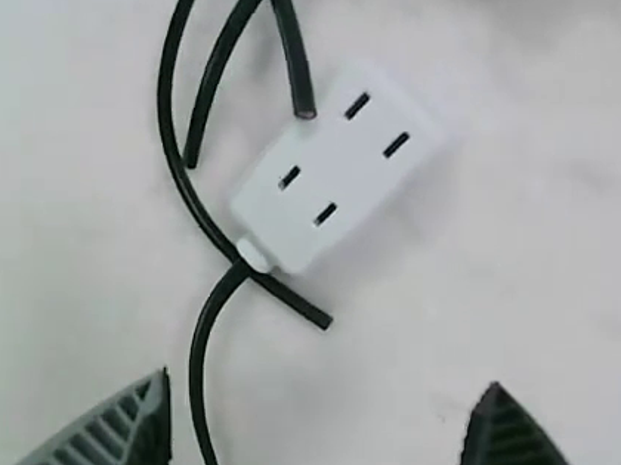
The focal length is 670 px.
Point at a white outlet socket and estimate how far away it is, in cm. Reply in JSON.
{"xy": [336, 167], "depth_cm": 16.0}
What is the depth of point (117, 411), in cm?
11.3
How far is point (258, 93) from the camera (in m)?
0.174
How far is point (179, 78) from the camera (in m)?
0.182
